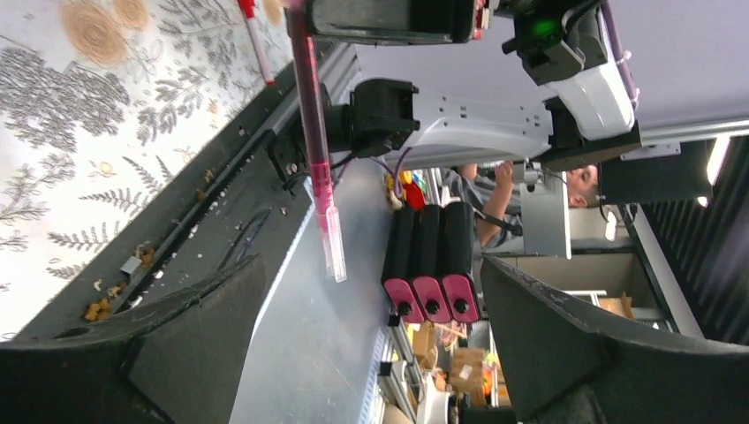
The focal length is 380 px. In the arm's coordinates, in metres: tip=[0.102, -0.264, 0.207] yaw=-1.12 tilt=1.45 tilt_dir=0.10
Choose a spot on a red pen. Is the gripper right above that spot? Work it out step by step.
Red pen: pixel (261, 61)
Spot straight below the gripper: (37, 285)
Offset right in the picture ≈ 0.153 m
Offset up in the picture ≈ 0.278 m
Picture right, in the arm's axes = (cos(yaw), sin(yaw)) = (cos(-1.12), sin(-1.12)) = (0.436, -0.900)
Picture up, in the arm's axes = (-sin(yaw), cos(yaw)) = (0.900, 0.436)
Move = offset right × picture right + offset up × picture up = 0.153 × (0.436, -0.900) + 0.278 × (0.900, 0.436) = (0.317, -0.016) m
Target = tip + move = (0.102, -0.264) + (0.317, -0.016) = (0.419, -0.280) m
Length of the move = √(0.317² + (-0.016)²) = 0.317 m
Lined up (within 0.02 m)? 0.317 ≥ 0.02, so no
